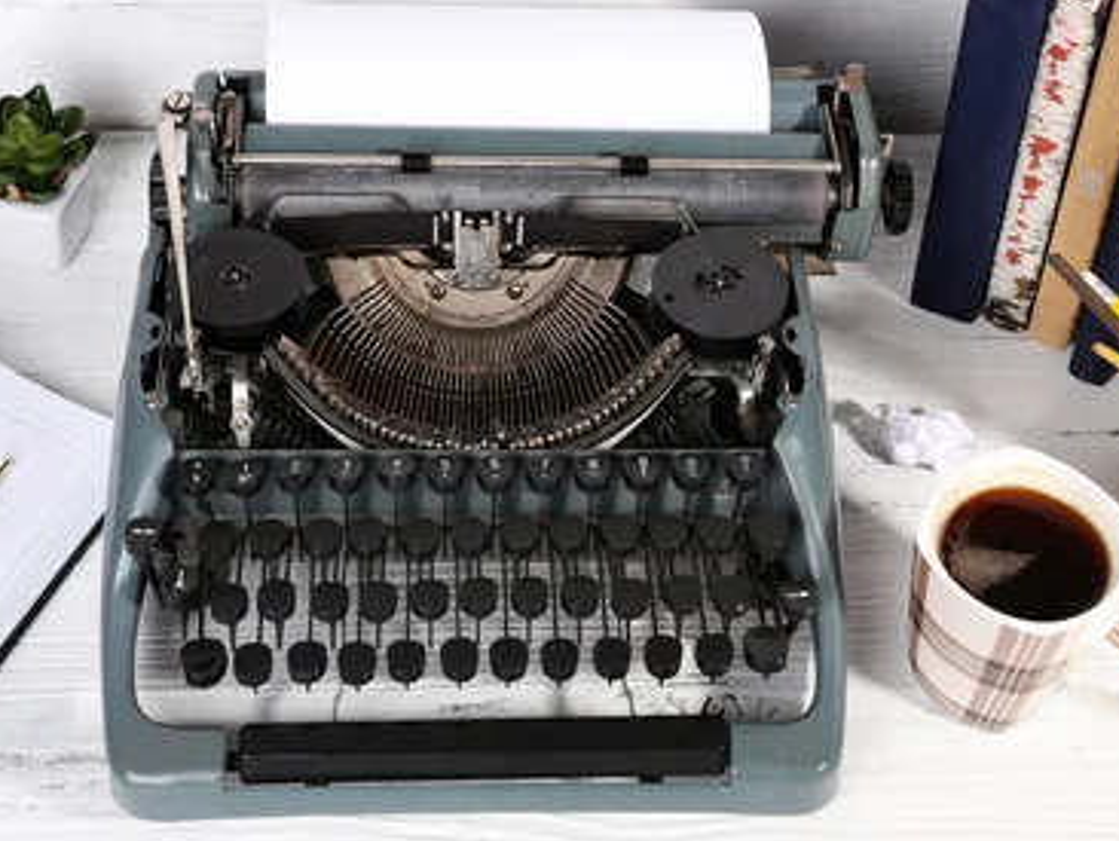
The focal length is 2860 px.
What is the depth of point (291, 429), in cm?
112.1
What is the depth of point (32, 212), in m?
1.22
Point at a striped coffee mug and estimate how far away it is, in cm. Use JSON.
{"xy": [1004, 643], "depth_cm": 101.9}
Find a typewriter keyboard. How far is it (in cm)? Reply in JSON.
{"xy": [469, 585], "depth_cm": 106.0}
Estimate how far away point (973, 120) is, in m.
1.16
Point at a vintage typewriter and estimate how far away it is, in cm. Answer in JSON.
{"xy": [484, 466], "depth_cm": 108.9}
